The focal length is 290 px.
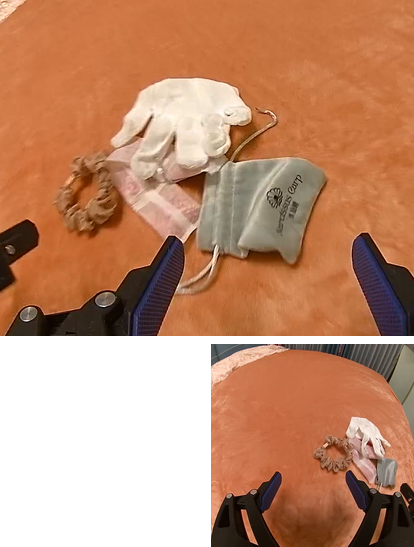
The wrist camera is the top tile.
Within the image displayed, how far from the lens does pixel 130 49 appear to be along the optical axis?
1.219 ft

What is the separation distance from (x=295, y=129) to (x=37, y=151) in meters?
0.290

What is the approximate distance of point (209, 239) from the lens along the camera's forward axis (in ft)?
0.631

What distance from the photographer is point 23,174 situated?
294 mm

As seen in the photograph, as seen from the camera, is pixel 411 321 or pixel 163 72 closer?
pixel 411 321

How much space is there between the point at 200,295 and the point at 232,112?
14.4cm

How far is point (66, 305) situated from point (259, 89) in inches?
10.19

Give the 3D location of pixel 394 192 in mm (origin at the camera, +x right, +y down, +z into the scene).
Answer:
(136, 19, 180)

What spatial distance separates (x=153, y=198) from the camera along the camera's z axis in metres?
0.224

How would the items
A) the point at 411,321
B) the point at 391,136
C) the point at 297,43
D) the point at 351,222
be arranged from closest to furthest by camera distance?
1. the point at 411,321
2. the point at 351,222
3. the point at 391,136
4. the point at 297,43

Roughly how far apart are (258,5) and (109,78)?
8.94 inches

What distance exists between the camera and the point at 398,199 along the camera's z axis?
0.579 feet

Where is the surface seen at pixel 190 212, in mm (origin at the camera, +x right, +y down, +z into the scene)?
(-13, 32, 210)

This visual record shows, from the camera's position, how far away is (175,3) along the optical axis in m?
0.423

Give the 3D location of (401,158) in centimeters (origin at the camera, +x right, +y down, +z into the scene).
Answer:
(15.2, -0.8, 19.2)

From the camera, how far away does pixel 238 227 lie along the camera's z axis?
0.187 m

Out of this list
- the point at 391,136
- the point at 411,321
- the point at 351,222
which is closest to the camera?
the point at 411,321

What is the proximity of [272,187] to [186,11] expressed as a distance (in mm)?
333

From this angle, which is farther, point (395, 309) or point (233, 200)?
point (233, 200)

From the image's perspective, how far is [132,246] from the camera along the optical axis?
0.212m

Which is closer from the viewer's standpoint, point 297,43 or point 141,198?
point 141,198

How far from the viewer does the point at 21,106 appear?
1.249 ft

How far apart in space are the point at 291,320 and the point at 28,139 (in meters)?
0.358
